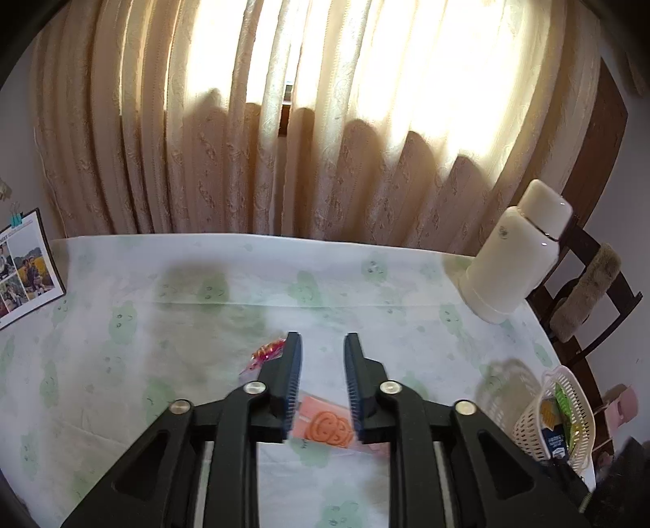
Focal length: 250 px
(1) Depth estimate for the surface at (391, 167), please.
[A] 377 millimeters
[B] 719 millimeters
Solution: [B] 719 millimeters
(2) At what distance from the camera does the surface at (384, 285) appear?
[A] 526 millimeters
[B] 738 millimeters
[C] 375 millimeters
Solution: [C] 375 millimeters
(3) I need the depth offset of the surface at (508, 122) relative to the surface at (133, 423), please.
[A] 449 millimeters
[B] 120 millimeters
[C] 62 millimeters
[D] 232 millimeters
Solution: [A] 449 millimeters
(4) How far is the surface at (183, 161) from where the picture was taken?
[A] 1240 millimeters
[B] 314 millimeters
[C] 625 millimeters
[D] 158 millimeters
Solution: [C] 625 millimeters
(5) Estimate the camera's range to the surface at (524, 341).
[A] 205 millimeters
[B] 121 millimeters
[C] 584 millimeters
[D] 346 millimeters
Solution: [D] 346 millimeters
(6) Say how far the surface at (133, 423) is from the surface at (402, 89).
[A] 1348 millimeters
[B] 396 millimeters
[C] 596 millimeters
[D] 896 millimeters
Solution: [D] 896 millimeters
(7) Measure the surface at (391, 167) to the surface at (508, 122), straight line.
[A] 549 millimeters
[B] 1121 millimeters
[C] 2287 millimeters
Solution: [A] 549 millimeters
